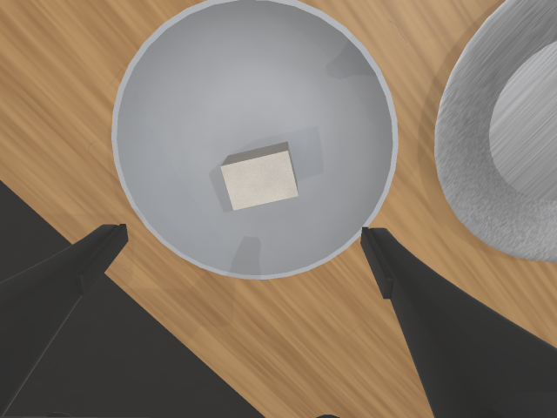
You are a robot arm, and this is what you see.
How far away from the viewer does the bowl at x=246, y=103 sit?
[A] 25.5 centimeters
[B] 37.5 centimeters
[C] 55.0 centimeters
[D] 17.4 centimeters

A

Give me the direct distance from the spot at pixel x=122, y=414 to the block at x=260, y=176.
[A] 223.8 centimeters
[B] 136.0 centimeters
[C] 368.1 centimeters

B

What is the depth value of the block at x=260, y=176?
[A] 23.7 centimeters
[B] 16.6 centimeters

A

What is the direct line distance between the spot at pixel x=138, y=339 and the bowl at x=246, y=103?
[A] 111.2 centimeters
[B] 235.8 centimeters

A

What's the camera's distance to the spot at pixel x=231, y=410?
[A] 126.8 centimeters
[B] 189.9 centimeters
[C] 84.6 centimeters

A

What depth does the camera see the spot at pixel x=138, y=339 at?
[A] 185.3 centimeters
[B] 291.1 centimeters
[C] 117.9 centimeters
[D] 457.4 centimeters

C

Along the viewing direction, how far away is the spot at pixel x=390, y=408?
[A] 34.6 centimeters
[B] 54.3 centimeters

A

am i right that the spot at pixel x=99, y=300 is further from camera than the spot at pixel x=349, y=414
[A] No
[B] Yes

B

